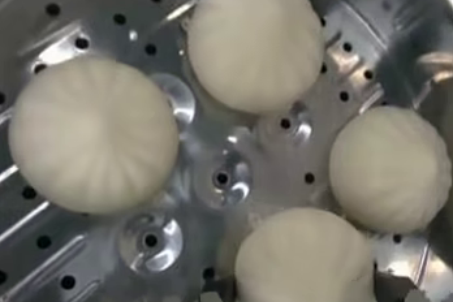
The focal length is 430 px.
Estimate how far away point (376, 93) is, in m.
0.277
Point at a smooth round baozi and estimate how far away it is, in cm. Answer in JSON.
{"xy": [389, 158], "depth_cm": 22.9}
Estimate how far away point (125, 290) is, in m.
0.222
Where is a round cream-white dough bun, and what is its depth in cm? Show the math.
Location: (94, 136)
Endpoints: (93, 57), (93, 212)
Span in pixels = 212 - 57 = 155 px
Actual span: about 6.7 cm
Distance from the camera = focal length * actual span / span in pixels = 430 * 6.7 / 155 = 18.6 cm
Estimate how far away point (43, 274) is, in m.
0.211
